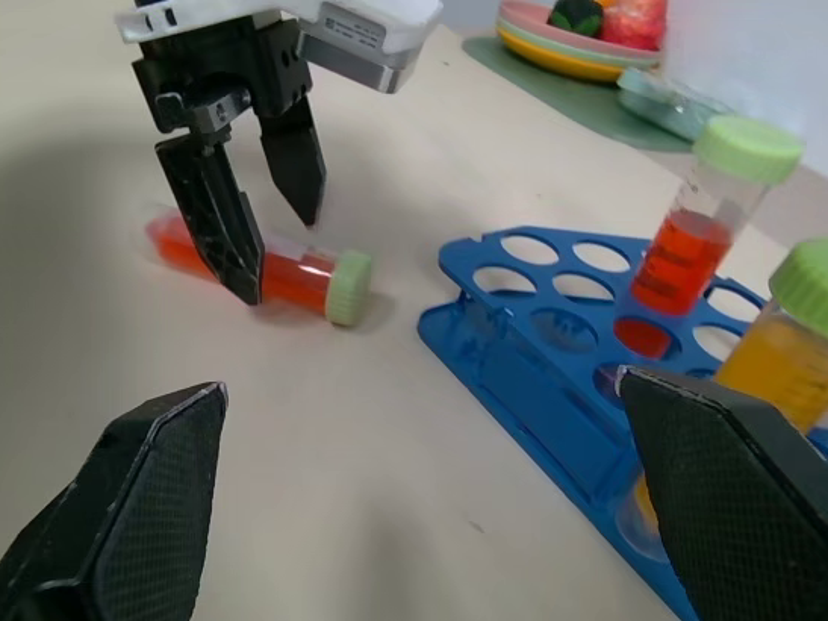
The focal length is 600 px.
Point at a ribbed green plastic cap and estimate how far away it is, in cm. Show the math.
Pixel: (753, 150)
Opposite edges: (704, 131), (796, 168)
Size in the image = √((796 - 704)² + (168 - 131)²) = 99 px
True size ≈ 3.5 cm
Distance = focal length · true size / size in the image = 600 · 3.5 / 99 = 21.2 cm
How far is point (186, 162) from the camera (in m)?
0.223
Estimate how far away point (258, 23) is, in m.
0.210
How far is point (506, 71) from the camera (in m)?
0.655
